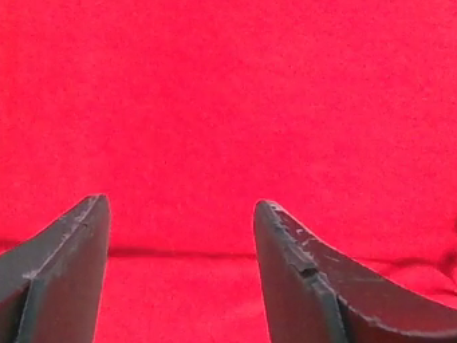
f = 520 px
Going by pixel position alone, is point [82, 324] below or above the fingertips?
Point [82, 324] appears below the fingertips in the frame.

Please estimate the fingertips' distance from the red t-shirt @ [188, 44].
My estimate: 20.6 cm.

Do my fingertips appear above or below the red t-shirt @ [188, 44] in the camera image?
The fingertips appear below the red t-shirt @ [188, 44] in the camera image.

